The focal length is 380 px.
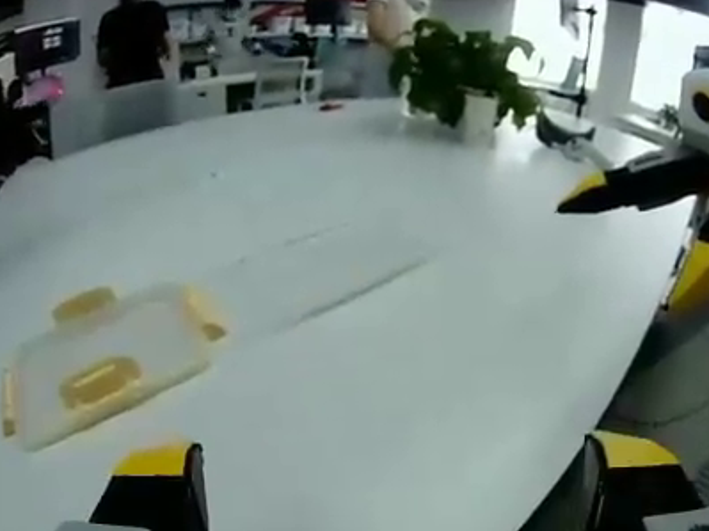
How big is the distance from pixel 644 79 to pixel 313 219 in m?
5.489

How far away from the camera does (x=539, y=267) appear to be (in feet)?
1.185

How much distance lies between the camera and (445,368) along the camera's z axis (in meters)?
0.248

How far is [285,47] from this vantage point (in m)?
4.178

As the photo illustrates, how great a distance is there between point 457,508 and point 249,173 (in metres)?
0.558

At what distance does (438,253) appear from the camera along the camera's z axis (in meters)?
0.379

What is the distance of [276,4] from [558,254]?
5.427 m

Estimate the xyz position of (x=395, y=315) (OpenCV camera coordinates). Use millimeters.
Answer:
(32, 40, 298)

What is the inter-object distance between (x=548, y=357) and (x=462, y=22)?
663.0cm

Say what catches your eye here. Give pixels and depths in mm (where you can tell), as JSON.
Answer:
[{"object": "clear plastic food container", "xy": [107, 361]}, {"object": "potted green plant", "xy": [466, 77], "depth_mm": 732}]

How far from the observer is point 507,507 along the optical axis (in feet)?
0.516

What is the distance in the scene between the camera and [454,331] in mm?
280

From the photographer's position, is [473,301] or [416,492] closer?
[416,492]

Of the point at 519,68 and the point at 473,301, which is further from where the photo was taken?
the point at 519,68

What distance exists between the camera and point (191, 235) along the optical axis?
0.409 metres

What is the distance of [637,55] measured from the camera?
3434 millimetres

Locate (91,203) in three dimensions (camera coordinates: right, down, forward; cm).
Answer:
(-44.0, -10.2, 50.9)

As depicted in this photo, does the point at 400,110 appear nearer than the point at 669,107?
Yes
